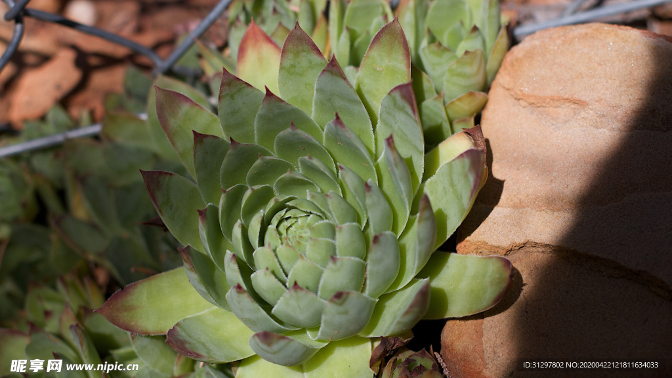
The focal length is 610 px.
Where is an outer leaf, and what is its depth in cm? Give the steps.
Pixel: (154, 304)
Edge pixels: (96, 311), (197, 293)
Span in pixels = √((197 − 96)² + (311 − 293)²) = 103 px
True span ≈ 2.8 cm
Distance = focal length × true span ÷ span in pixels = 610 × 2.8 ÷ 103 = 16.6 cm
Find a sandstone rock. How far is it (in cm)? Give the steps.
Pixel: (44, 86)
Edge pixels: (8, 118), (76, 57)
Span in pixels = √((76 − 8)² + (118 − 57)²) = 91 px
True span ≈ 4.6 cm
Distance = focal length × true span ÷ span in pixels = 610 × 4.6 ÷ 91 = 30.8 cm
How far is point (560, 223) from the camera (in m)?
0.16
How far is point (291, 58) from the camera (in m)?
0.16
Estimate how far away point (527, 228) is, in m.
0.16
